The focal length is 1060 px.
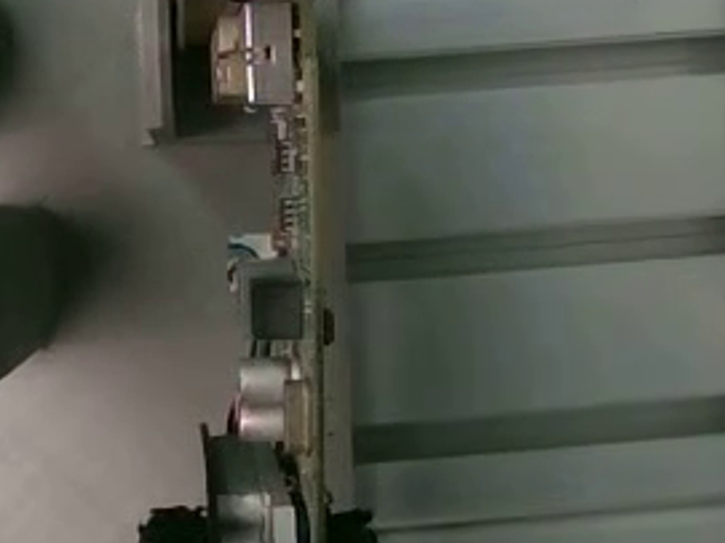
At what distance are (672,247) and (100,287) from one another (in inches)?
4.89

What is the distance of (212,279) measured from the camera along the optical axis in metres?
0.224

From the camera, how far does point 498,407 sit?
0.237 meters

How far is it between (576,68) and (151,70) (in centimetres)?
10.0

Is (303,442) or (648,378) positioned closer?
(303,442)

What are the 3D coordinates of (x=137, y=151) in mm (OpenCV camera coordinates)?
(-48, -26, 220)

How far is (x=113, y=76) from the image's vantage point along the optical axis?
218 mm

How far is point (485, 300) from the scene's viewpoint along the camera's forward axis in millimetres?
235

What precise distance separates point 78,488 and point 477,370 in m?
0.090

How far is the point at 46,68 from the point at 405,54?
0.077 meters

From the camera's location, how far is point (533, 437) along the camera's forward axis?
0.238 metres

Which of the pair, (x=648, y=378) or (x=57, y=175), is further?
(x=648, y=378)

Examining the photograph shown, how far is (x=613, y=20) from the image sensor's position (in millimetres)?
234

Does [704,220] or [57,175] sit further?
[704,220]

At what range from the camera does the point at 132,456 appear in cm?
22.3

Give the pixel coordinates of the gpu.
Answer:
(300, 191)

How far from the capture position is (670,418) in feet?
0.792

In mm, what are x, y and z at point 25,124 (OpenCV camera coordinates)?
(-72, -31, 216)
